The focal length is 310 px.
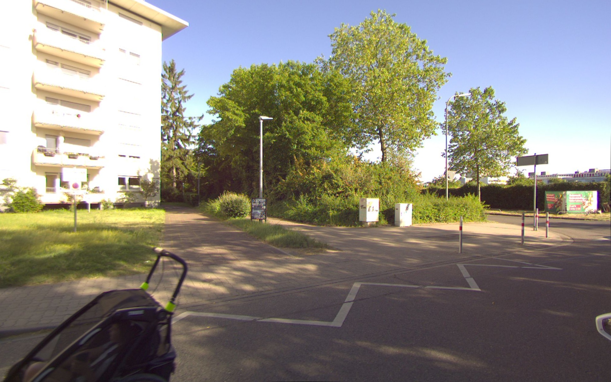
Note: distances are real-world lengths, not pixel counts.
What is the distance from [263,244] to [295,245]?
2.97ft

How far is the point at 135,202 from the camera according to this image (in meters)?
28.8

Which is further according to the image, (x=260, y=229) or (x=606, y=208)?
(x=606, y=208)

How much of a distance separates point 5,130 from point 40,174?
3515 mm

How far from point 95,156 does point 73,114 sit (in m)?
3.32

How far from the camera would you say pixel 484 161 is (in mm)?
31839

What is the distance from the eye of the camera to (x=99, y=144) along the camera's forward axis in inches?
1044

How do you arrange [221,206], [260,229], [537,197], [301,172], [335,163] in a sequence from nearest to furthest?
[260,229] → [221,206] → [335,163] → [301,172] → [537,197]

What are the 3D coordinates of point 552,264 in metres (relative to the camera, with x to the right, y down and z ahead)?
(5.21, 1.46, 6.66)

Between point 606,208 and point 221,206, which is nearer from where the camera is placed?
point 221,206

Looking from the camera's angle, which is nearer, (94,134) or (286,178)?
(286,178)

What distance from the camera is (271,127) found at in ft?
73.1

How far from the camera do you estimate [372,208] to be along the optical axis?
1418 cm

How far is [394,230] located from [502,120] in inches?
1030

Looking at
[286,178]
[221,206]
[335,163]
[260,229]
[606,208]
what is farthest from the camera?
[606,208]

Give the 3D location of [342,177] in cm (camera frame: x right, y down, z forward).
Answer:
(213, -90, 1900)

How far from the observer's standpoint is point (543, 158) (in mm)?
14584

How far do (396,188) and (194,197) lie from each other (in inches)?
917

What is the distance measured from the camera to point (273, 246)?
28.0ft

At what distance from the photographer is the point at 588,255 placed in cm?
769

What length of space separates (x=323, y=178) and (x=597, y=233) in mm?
12726

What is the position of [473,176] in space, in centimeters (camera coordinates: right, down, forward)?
(1734, -170, 3285)

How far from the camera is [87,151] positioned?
26166 millimetres
